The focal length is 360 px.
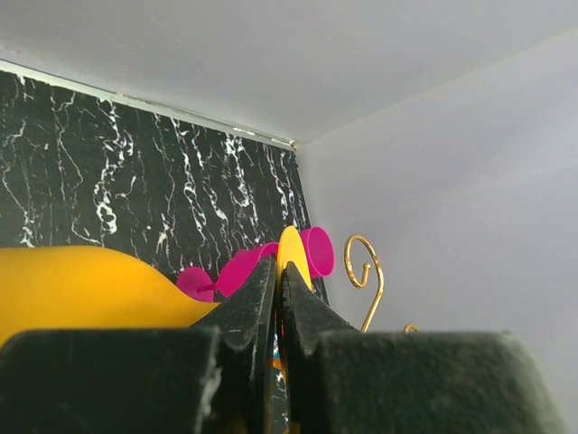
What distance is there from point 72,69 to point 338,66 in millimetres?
429

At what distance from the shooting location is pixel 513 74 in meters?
0.703

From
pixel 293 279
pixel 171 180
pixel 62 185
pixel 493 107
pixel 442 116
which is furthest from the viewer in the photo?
pixel 442 116

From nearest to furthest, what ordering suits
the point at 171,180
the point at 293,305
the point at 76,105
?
the point at 293,305 < the point at 76,105 < the point at 171,180

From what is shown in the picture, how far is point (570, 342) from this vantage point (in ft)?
2.087

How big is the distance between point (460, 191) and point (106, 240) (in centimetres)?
68.0

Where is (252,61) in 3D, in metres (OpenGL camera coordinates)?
(-0.049, 0.256, -0.574)

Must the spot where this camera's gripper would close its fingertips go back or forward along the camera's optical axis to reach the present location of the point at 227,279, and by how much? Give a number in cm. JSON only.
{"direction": "forward", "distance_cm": 33.1}

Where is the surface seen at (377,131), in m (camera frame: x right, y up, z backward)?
(0.233, 0.216, -0.868)

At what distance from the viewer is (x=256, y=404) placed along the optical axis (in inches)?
2.43

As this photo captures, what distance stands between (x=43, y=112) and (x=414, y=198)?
71.1 centimetres

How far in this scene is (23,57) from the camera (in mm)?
430

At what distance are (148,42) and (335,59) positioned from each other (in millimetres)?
314

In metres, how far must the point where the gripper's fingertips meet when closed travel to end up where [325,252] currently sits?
0.461

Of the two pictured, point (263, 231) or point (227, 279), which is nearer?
point (227, 279)

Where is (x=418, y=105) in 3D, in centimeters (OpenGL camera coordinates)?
(31.4, 26.3, -81.2)

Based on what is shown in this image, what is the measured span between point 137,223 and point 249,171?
1.007 ft

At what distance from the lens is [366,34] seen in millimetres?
569

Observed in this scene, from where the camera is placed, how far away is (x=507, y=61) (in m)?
0.711

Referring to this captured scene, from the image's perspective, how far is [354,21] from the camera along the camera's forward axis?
0.531 metres

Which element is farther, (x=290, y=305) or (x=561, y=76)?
(x=561, y=76)

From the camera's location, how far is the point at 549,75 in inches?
26.26

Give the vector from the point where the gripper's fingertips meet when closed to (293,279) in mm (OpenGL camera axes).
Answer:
(5, 0, 36)

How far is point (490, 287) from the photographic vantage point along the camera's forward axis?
71.2 cm

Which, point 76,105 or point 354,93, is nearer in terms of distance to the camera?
point 76,105

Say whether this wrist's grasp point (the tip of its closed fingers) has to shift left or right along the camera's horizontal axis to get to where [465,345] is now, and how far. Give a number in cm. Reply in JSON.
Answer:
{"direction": "right", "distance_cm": 1.9}

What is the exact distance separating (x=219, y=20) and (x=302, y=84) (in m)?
0.244
